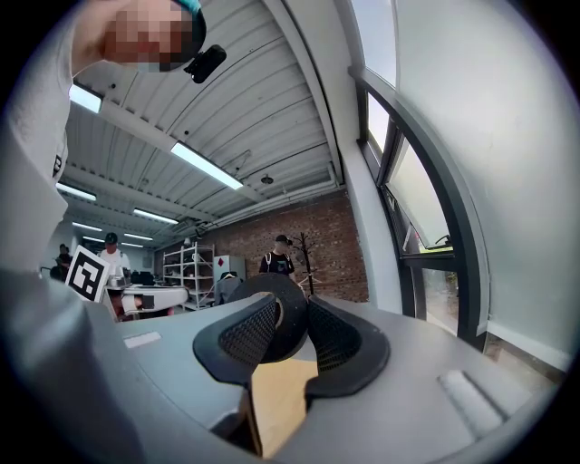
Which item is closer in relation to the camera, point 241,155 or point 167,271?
point 241,155

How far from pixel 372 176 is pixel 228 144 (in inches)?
76.96

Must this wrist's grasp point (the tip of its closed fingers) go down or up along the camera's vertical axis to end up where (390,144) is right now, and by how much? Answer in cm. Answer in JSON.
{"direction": "up", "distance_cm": 66.5}

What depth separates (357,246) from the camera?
234.0 cm

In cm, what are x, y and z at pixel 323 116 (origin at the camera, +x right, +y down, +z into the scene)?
(36.0, -128.3, 128.9)

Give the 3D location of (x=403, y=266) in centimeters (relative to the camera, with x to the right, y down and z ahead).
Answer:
(107.1, 36.7, 108.5)

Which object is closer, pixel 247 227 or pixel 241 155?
pixel 241 155

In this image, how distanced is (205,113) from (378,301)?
278.4 cm

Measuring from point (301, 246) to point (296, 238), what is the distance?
17.8 cm

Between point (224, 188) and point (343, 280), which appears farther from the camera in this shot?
point (224, 188)

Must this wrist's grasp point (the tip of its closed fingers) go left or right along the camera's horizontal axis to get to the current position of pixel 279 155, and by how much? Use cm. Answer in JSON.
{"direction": "left", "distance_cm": 20.3}

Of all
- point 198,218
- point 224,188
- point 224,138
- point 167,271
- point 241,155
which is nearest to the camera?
point 224,138

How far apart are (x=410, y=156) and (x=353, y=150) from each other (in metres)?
0.932

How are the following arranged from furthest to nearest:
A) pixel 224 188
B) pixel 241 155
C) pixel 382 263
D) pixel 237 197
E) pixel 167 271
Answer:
pixel 167 271 > pixel 237 197 > pixel 224 188 > pixel 241 155 > pixel 382 263

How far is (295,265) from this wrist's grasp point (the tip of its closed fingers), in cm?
273.5

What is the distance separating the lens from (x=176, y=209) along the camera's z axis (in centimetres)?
302.8

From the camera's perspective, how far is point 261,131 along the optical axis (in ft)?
5.235

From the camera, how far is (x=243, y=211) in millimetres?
3050

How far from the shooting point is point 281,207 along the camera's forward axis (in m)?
3.165

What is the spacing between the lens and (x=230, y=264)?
276.3 centimetres

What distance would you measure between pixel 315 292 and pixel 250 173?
2577 millimetres

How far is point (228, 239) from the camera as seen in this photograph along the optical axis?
11.964ft

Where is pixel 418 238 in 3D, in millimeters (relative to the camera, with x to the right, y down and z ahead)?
(1200, 95, 1038)

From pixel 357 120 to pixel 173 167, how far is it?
2859 mm

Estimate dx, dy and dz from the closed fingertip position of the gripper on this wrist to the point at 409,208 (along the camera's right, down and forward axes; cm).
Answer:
(110.1, -24.0, 94.7)

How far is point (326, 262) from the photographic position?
250.9 centimetres

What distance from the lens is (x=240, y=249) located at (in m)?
3.405
